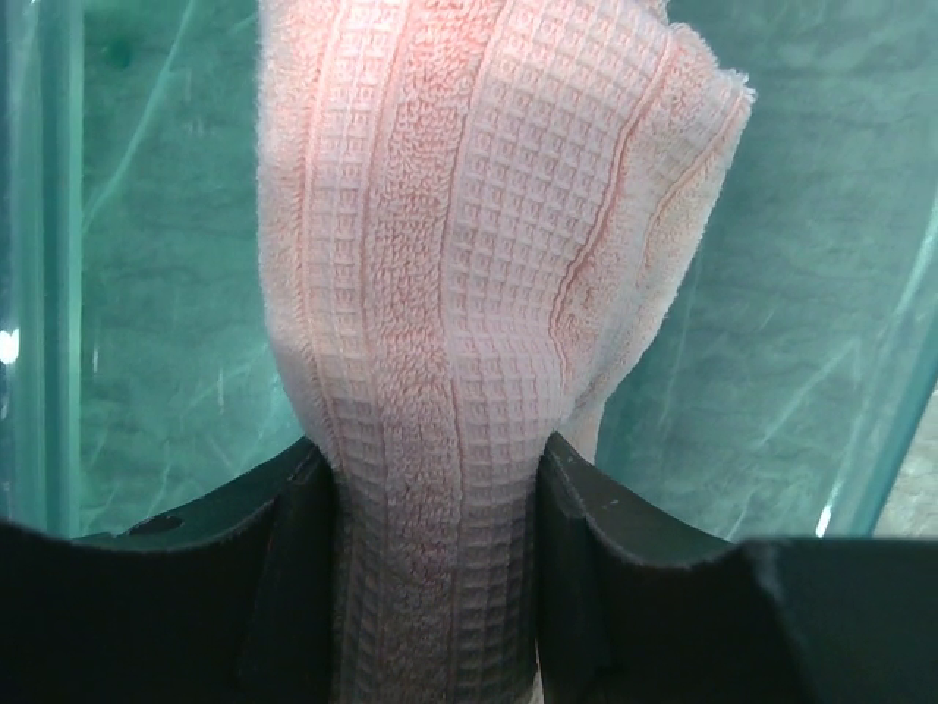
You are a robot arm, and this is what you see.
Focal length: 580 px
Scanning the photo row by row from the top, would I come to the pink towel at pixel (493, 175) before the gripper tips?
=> Yes.
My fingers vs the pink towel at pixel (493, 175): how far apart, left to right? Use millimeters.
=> 10 millimeters right.
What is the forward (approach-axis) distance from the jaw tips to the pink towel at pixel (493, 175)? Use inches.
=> 0.2 inches.
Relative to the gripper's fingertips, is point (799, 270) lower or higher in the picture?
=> Higher.
